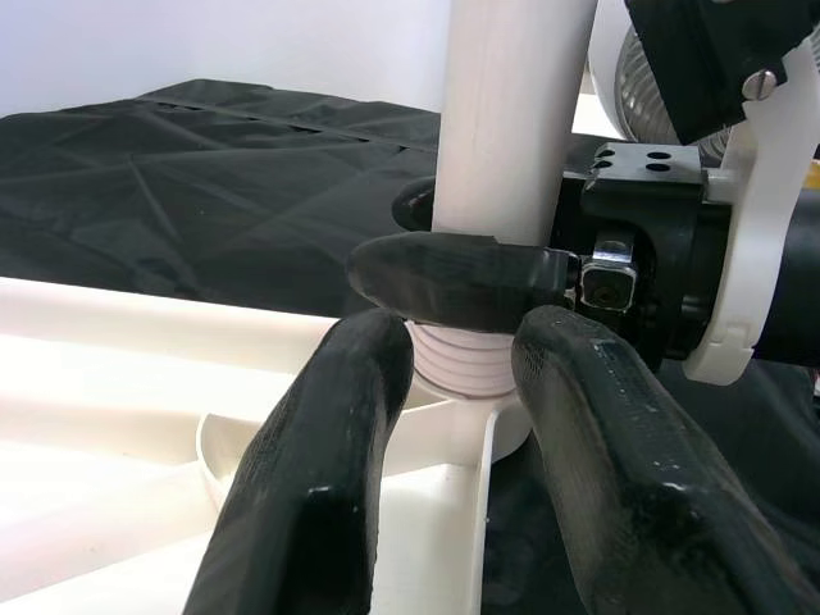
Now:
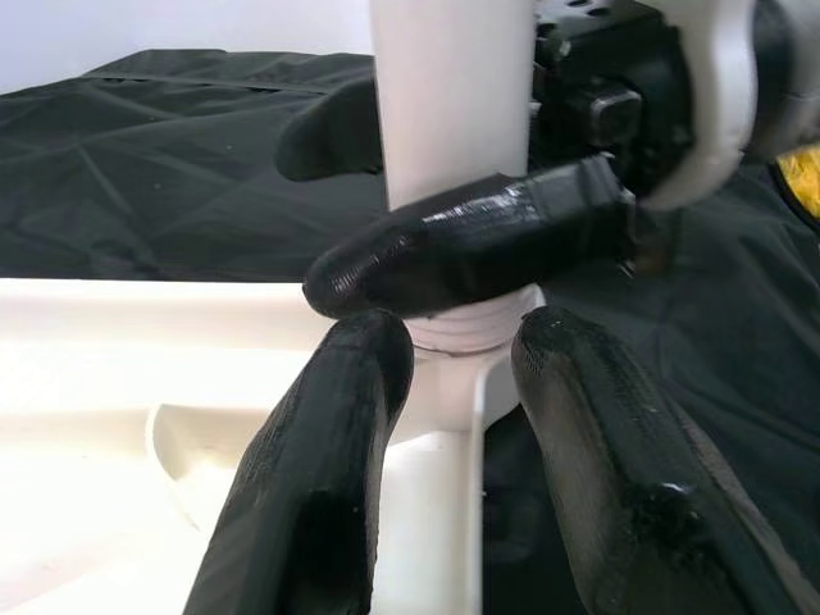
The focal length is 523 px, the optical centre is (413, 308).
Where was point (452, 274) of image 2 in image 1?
moved
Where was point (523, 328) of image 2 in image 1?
on the gripper
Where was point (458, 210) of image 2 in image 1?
moved
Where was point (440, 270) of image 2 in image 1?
moved
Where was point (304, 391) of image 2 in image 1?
on the gripper
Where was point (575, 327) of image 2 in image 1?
on the gripper
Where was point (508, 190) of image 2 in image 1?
moved
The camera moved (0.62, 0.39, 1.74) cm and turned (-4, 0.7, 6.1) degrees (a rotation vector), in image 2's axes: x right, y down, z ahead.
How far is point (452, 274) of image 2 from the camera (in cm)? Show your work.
Same point in image 1: it moved, so can't triangulate
Depth by eye: about 11.0 cm
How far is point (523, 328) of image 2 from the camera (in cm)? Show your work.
Same point in image 1: it moves with the camera, so can't triangulate
Depth by eye: about 9.4 cm
